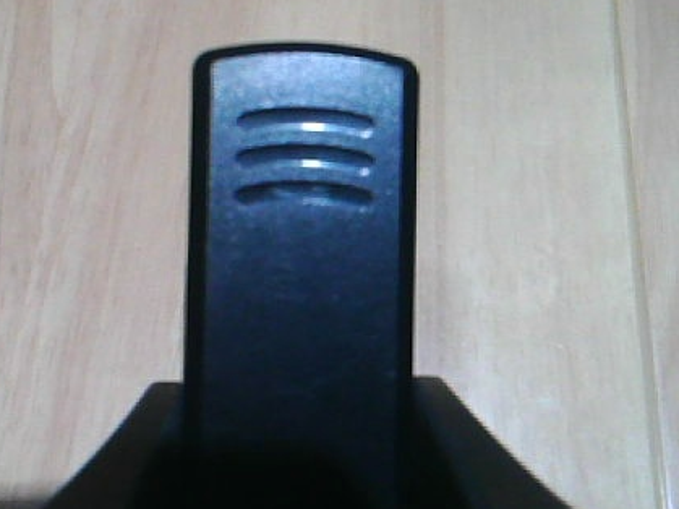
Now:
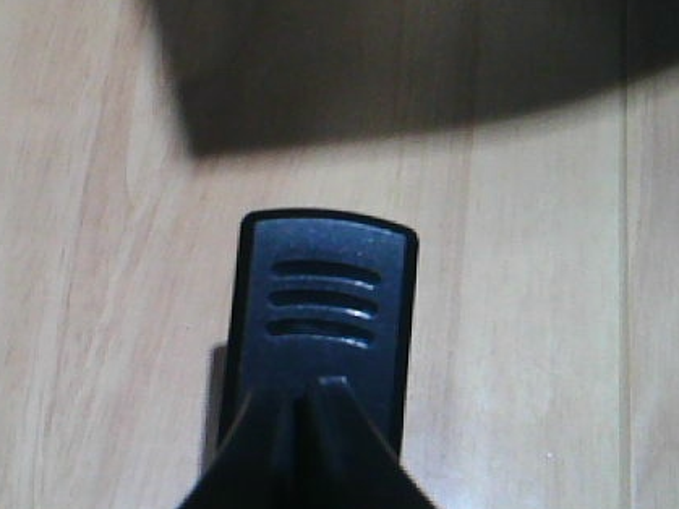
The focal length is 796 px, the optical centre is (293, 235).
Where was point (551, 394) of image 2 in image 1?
[557, 280]
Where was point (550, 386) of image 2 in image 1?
[554, 272]
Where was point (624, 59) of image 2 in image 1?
out of view
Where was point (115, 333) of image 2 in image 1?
[57, 261]
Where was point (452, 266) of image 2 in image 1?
[434, 151]
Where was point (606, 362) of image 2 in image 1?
[615, 239]
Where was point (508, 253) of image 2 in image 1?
[494, 131]
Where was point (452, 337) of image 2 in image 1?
[441, 230]
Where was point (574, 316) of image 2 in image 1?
[575, 193]
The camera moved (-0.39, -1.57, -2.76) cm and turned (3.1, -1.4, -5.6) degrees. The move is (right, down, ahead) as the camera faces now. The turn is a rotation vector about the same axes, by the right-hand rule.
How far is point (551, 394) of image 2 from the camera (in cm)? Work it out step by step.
Same point in image 1: (557, 280)
Lens distortion: small
Corrected for the turn = (557, 280) rotated by (-3.1, 1.4, 5.6) degrees = (572, 351)
Parallax in y = 351 - 394 = -43 px
Pixels from centre = 351 - 235 = 116 px
Depth = (focal length * move down - pixels from centre * move ahead) / parallax = (796 * (-1.57) - 116 * (-2.76)) / (-43) = (-1249.72 - (-320.16)) / (-43) = -929.56 / (-43) = 21.6 cm
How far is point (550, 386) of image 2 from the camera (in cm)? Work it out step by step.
Same point in image 1: (554, 272)
Lens distortion: small
Corrected for the turn = (554, 272) rotated by (-3.1, 1.4, 5.6) degrees = (570, 342)
Parallax in y = 342 - 386 = -44 px
Pixels from centre = 342 - 235 = 107 px
Depth = (focal length * move down - pixels from centre * move ahead) / parallax = (796 * (-1.57) - 107 * (-2.76)) / (-44) = (-1249.72 - (-295.32)) / (-44) = -954.4 / (-44) = 21.7 cm
